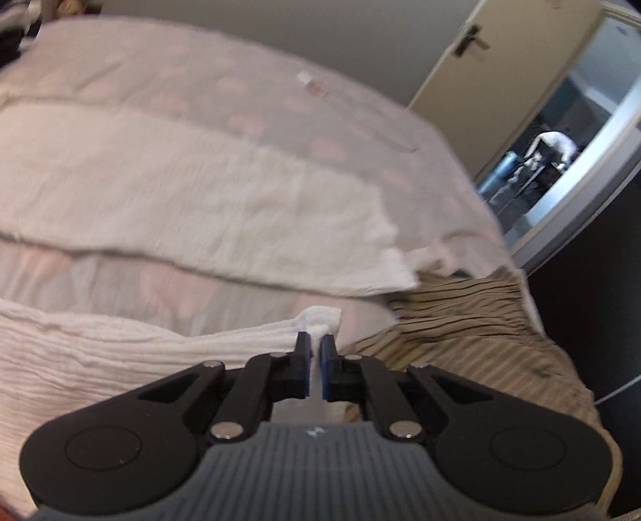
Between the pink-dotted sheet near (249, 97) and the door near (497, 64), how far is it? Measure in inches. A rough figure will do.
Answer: It comes to 69 in.
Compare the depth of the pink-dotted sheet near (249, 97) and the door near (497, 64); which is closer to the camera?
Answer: The pink-dotted sheet, by the look of it.
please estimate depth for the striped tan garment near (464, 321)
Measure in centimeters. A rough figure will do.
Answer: 31 cm, roughly.
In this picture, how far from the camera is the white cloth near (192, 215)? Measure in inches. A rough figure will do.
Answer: The white cloth near (192, 215) sits about 12 in away.
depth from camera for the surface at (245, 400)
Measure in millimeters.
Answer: The surface at (245, 400) sits about 67 mm away.
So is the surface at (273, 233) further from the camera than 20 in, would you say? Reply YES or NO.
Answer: NO.
